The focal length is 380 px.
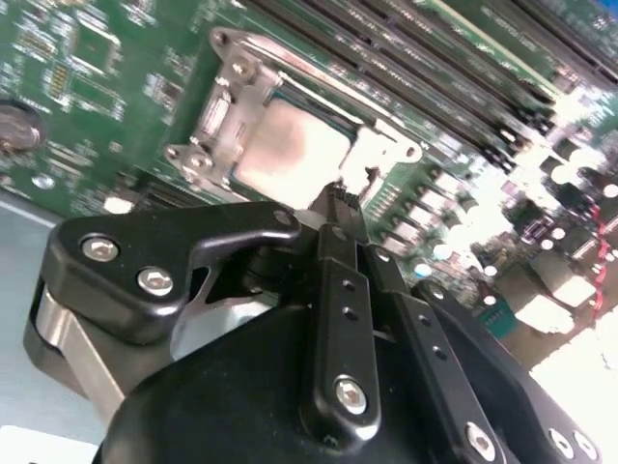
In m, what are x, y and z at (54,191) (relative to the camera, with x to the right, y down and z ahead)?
(-0.127, -0.019, 0.190)

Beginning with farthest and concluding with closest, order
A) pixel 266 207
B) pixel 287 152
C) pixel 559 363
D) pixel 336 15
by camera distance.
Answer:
1. pixel 559 363
2. pixel 287 152
3. pixel 336 15
4. pixel 266 207

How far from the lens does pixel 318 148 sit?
16.8cm

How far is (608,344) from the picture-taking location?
0.176 metres

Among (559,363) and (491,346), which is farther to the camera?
(559,363)

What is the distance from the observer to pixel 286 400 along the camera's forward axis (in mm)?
65

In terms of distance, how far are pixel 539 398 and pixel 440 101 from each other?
0.391 feet

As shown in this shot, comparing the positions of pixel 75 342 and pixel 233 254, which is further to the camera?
pixel 233 254

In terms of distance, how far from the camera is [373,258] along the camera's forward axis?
123mm

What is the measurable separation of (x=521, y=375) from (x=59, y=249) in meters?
0.107

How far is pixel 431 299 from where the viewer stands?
0.376 feet

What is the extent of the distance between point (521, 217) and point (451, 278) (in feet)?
0.163

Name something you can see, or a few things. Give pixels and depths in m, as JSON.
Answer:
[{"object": "cpu cover", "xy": [226, 105], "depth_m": 0.160}]

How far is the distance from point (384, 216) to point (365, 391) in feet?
0.447

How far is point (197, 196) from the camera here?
7.42 inches

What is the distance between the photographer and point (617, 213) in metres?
0.178

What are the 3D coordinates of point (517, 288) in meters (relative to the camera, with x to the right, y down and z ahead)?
(0.110, 0.031, 0.200)

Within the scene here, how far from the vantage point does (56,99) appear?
0.545 ft
